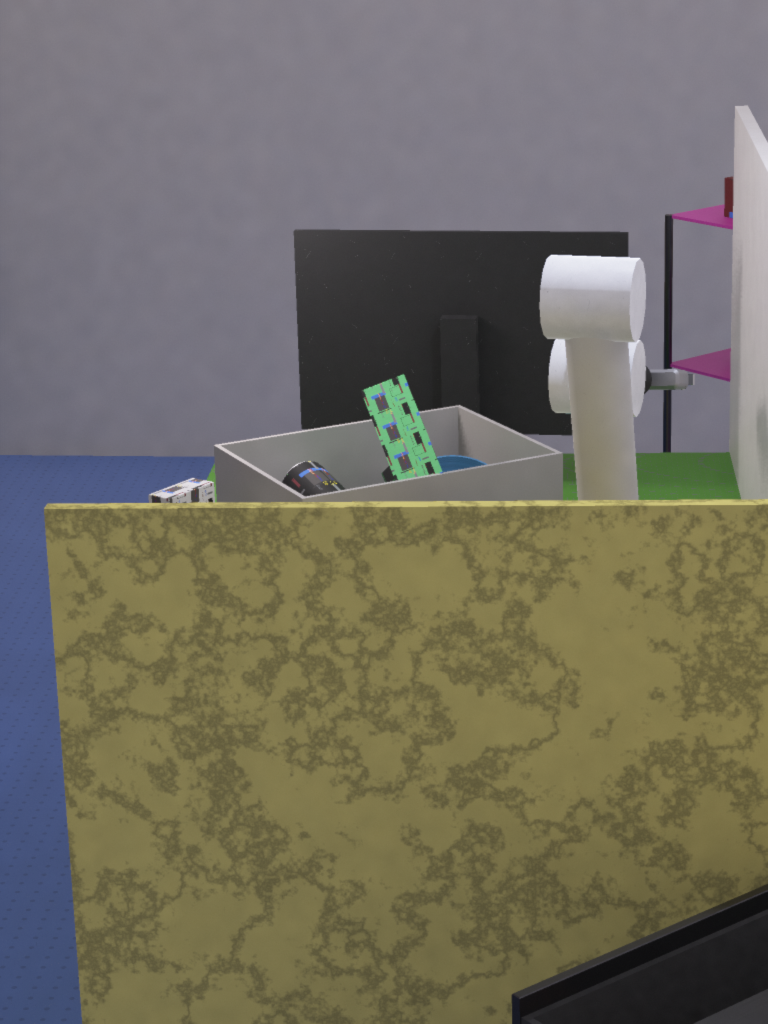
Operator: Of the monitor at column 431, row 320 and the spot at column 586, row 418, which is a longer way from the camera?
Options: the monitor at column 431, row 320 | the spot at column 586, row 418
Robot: the monitor at column 431, row 320
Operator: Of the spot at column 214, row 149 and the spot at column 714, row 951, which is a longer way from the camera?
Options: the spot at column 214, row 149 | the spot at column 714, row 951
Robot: the spot at column 214, row 149
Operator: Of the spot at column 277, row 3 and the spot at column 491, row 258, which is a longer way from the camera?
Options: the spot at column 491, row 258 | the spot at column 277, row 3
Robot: the spot at column 277, row 3
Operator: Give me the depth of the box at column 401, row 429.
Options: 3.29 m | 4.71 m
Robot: 3.29 m
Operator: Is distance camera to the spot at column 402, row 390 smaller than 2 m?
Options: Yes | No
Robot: No
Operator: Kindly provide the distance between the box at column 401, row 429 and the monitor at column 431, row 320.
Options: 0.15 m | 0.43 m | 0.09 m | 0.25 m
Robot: 0.43 m
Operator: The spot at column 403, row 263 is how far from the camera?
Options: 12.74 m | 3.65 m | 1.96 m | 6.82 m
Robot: 3.65 m
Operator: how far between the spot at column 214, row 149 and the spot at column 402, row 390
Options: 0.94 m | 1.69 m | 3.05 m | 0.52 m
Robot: 3.05 m
